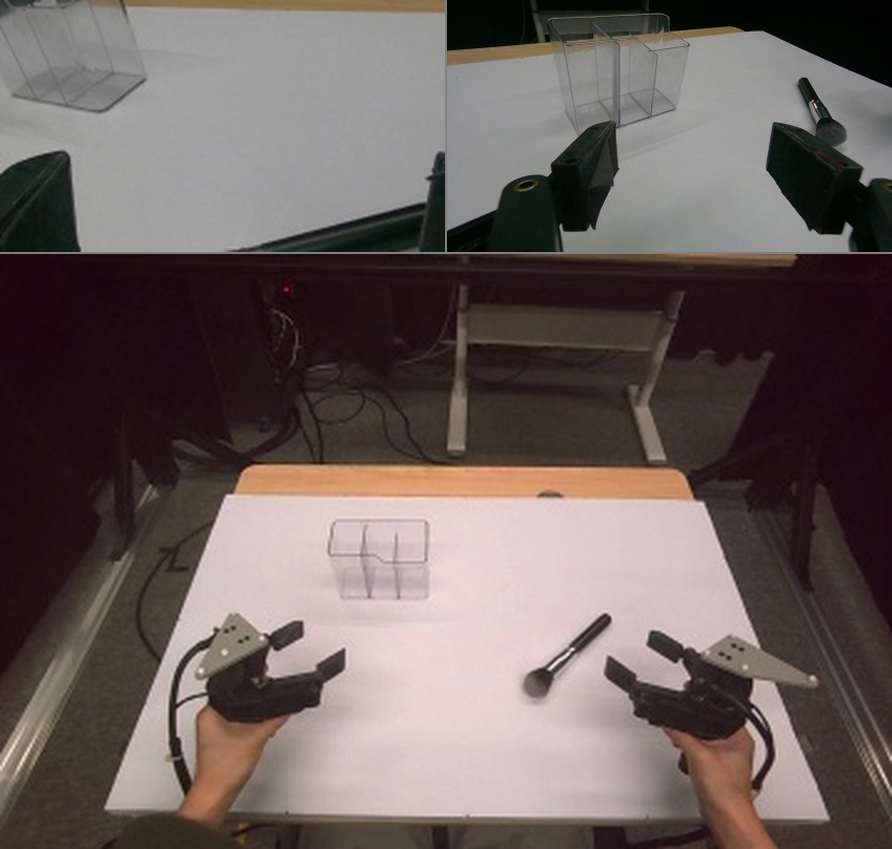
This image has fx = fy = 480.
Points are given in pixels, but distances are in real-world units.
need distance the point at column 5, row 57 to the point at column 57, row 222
about 35.4 cm
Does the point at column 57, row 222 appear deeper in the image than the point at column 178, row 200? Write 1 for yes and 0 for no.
0
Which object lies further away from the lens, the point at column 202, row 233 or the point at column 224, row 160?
the point at column 224, row 160
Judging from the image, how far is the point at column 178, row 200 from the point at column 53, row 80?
about 17.2 cm
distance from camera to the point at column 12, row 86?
about 41.9 cm
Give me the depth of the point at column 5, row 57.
about 39.7 cm
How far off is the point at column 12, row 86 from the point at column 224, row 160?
about 23.5 cm
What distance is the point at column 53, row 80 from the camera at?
about 37.3 cm
